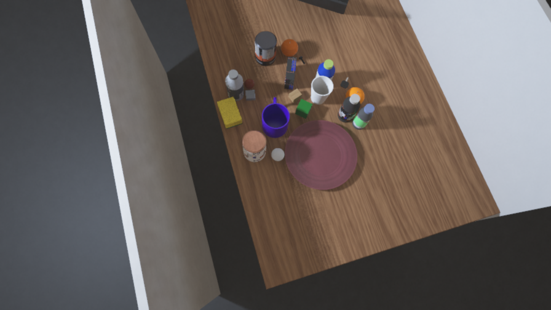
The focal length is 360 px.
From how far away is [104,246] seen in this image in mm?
1968

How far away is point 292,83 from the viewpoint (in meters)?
1.23

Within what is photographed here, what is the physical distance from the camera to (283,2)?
1.38 meters

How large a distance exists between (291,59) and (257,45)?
0.13m

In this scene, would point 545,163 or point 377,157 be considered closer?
point 545,163

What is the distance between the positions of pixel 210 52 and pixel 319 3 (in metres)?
0.44

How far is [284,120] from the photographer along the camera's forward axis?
1.24 meters

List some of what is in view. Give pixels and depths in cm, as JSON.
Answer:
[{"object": "can", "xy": [254, 146], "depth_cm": 109.2}, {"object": "box", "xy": [290, 72], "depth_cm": 121.4}, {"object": "bottle", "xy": [363, 117], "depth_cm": 114.8}, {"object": "ball", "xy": [277, 154], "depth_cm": 115.8}]

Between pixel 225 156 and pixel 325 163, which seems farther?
pixel 225 156

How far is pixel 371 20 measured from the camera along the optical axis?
54.10 inches

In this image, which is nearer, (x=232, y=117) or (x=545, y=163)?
(x=545, y=163)

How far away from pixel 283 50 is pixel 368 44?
330 millimetres

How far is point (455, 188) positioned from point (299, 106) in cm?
58.8

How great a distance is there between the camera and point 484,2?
1008mm

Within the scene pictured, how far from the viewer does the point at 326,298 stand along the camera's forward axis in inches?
76.31

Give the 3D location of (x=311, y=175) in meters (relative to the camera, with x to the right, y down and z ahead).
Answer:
(0.118, 0.068, 1.179)

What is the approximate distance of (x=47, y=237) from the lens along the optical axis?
1970mm

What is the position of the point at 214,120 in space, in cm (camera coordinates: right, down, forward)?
(-37.4, -21.1, 221.0)
